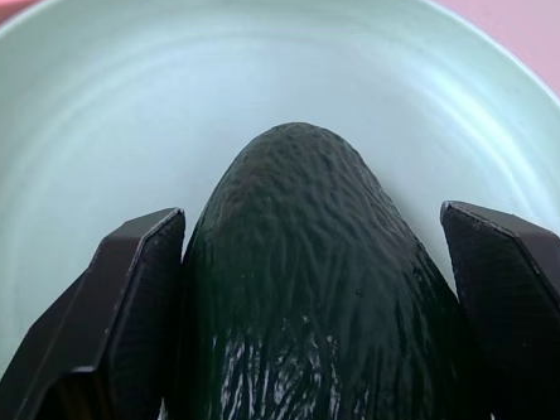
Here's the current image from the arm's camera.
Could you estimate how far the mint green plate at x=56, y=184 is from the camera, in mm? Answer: 130
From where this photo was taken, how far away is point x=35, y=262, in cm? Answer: 12.1
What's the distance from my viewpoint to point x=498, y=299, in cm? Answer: 7.8
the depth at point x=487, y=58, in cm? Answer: 16.3
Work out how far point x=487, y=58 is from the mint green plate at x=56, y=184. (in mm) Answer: 138
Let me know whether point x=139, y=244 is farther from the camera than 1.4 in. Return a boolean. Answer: True
